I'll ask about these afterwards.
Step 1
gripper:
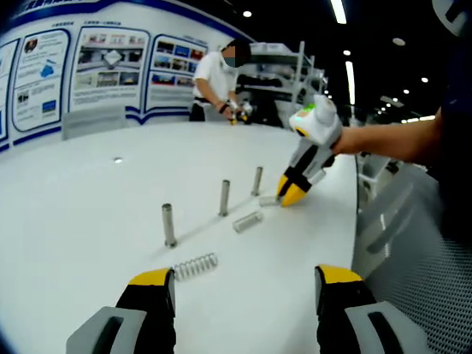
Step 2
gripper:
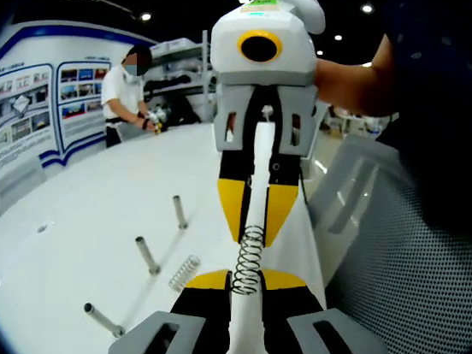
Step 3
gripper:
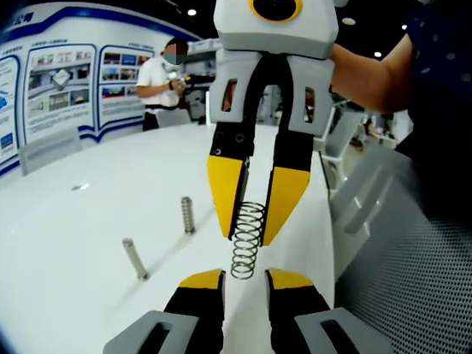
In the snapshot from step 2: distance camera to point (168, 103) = 2.096 metres
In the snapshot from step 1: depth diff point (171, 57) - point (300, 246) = 1.694 metres
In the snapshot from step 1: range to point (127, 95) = 1.717 metres
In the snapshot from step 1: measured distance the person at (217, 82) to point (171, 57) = 1.156 metres
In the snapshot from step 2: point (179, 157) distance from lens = 0.677 metres
